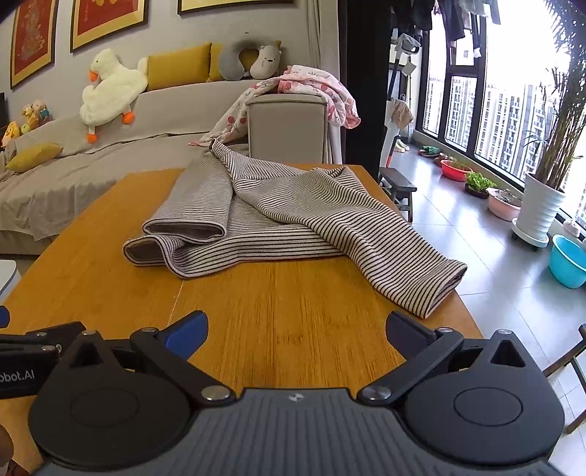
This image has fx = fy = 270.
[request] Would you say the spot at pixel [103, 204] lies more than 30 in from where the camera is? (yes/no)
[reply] no
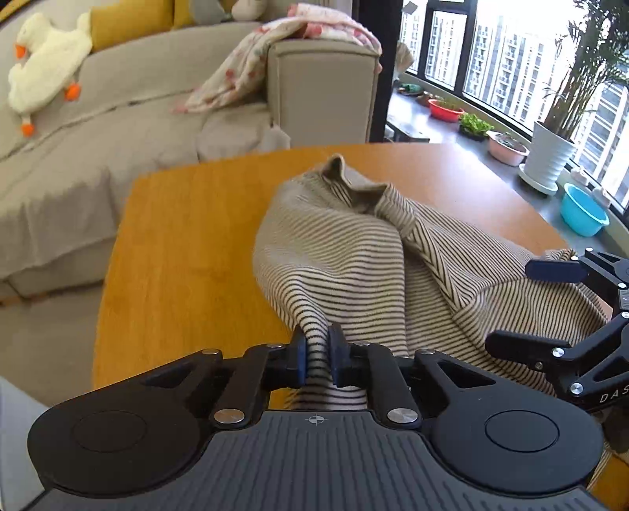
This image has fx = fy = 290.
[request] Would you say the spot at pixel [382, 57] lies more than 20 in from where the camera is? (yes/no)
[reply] yes
